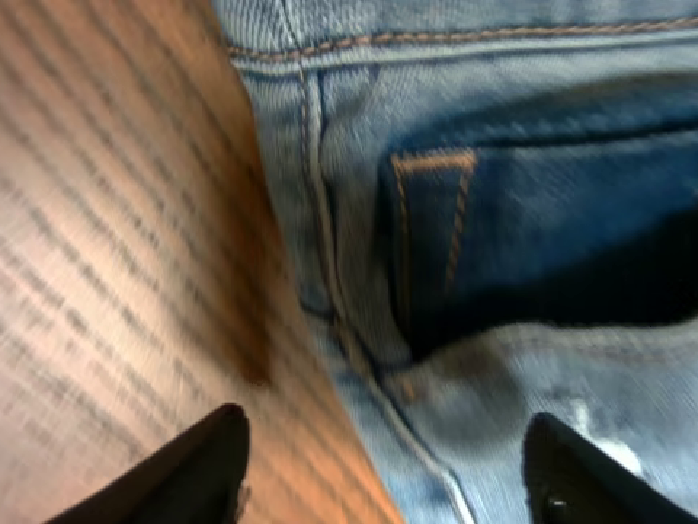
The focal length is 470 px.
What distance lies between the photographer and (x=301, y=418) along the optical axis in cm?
11.4

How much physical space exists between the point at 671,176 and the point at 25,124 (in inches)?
4.86

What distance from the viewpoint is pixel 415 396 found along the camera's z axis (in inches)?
4.42

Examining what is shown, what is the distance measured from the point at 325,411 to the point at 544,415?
5.2cm

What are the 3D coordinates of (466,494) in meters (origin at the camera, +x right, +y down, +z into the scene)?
(0.032, 0.063, 0.124)

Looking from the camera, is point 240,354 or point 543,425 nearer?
point 543,425

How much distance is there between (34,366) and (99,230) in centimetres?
3.3

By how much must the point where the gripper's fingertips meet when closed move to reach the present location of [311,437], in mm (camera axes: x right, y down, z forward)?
(-16, 9, 22)

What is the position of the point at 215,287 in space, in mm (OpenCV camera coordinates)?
(-27, 5, 99)

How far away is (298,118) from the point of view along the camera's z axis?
0.289 feet

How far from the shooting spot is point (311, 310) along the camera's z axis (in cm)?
10.3

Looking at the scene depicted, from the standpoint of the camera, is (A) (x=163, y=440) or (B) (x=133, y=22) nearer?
(B) (x=133, y=22)

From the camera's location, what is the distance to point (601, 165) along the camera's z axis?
94mm

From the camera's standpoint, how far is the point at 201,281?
98mm

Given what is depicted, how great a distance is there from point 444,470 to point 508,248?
62 mm

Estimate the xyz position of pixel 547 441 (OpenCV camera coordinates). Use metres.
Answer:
(0.035, 0.032, 0.080)

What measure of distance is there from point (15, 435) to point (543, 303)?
0.388 ft

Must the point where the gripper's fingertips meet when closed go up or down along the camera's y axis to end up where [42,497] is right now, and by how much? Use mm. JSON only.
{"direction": "down", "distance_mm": 20}

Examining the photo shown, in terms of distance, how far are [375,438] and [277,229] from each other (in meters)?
0.060

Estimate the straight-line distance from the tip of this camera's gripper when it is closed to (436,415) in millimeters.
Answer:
24

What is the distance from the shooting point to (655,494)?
0.058 meters

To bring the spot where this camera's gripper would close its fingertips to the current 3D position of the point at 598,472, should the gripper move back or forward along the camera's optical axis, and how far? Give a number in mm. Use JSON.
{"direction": "back", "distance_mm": 31}

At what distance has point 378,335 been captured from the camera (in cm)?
10.6

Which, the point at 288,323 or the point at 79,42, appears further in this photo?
the point at 288,323

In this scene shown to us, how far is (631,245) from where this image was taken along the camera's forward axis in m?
0.101
